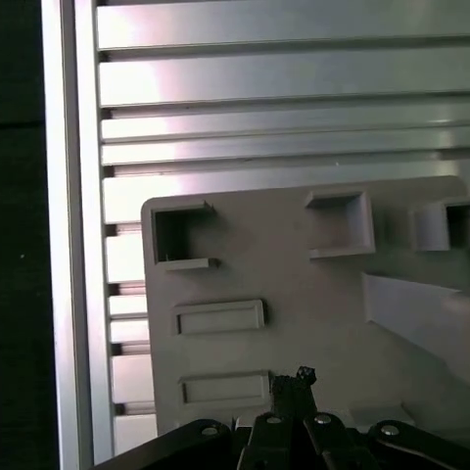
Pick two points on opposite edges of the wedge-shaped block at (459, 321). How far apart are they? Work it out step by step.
True span ≈ 2.7 cm
Opposite edges: (454, 374), (462, 291)
Span in pixels = √((462 − 454)² + (374 − 291)²) = 83 px
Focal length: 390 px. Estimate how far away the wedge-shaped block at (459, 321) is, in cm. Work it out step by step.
Depth = focal length × true span ÷ span in pixels = 390 × 2.7 ÷ 83 = 12.7 cm
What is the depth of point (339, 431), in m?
0.105
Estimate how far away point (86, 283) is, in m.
0.259
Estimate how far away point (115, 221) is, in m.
0.260
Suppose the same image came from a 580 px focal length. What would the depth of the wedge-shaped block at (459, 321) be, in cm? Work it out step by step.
Depth = focal length × true span ÷ span in pixels = 580 × 2.7 ÷ 83 = 18.9 cm
